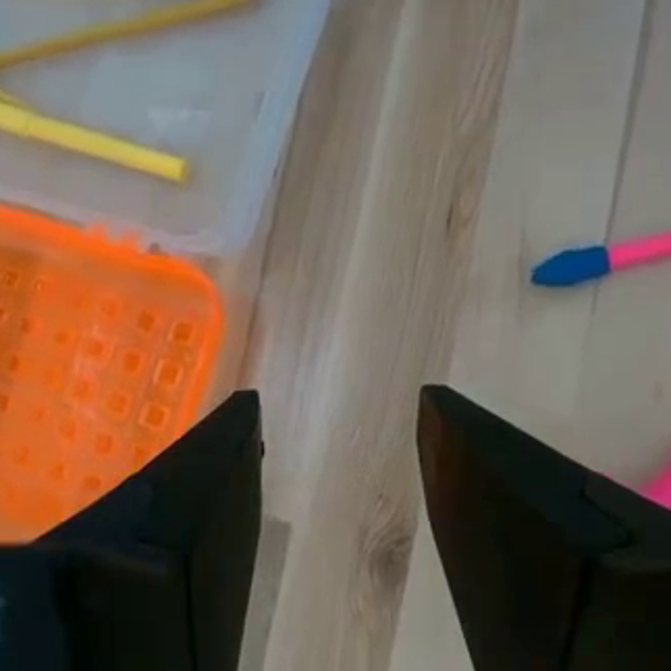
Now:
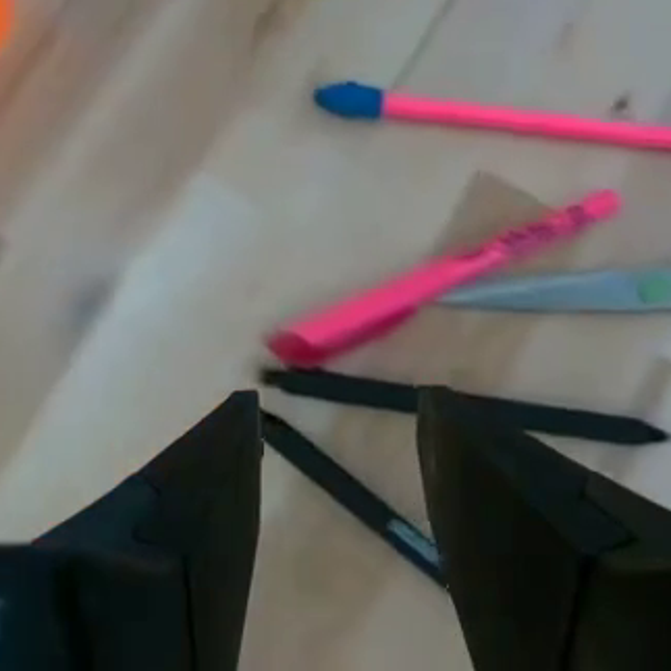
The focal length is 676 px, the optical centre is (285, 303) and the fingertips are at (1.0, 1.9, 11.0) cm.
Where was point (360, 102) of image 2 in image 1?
[583, 266]
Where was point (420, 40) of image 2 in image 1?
[616, 178]
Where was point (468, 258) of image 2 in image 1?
out of view
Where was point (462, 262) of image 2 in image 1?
out of view
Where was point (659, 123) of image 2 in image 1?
out of view
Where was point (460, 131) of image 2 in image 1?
out of view
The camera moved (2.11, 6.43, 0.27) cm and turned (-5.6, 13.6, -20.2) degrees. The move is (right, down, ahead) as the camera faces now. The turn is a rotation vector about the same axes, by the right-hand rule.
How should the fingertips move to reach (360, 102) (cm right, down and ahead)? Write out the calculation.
Same point in image 1: (583, 266)
Lens distortion: small
With the camera's turn undone = (583, 266) rotated by (5.6, -13.6, 20.2) degrees = (416, 277)
Parallax in y = 277 - 102 = 175 px
Pixels from centre = 277 - 303 = -26 px
Depth = (focal length × move down - pixels from centre × move ahead) / parallax = (676 × 6.43 - (-26) × 0.27) / 175 = (4346.68 - (-7.02)) / 175 = 4353.7 / 175 = 24.9 cm
Right of the camera = (x - centre x) × depth / focal length = (360 - 285) × 24.9 / 676 = 2.8 cm
Down from the camera = (y - centre y) × depth / focal length = (102 - 303) × 24.9 / 676 = -7.4 cm
From the fingertips = (right, down, depth) - fingertips = (2.8, -7.4, 24.9) - (1.0, 1.9, 11.0) = (1.8, -9.3, 13.9) cm
Between the fingers? no
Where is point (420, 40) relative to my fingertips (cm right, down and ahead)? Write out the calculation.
Same point in image 1: (616, 178)
Lens distortion: small
With the camera's turn undone = (616, 178) rotated by (5.6, -13.6, 20.2) degrees = (472, 211)
Parallax in y = 211 - 40 = 171 px
Pixels from centre = 211 - 303 = -92 px
Depth = (focal length × move down - pixels from centre × move ahead) / parallax = (676 × 6.43 - (-92) × 0.27) / 171 = (4346.68 - (-24.84)) / 171 = 4371.52 / 171 = 25.6 cm
Right of the camera = (x - centre x) × depth / focal length = (420 - 285) × 25.6 / 676 = 5.1 cm
Down from the camera = (y - centre y) × depth / focal length = (40 - 303) × 25.6 / 676 = -10.0 cm
From the fingertips = (right, down, depth) - fingertips = (5.1, -10.0, 25.6) - (1.0, 1.9, 11.0) = (4.1, -11.9, 14.6) cm
Between the fingers? no
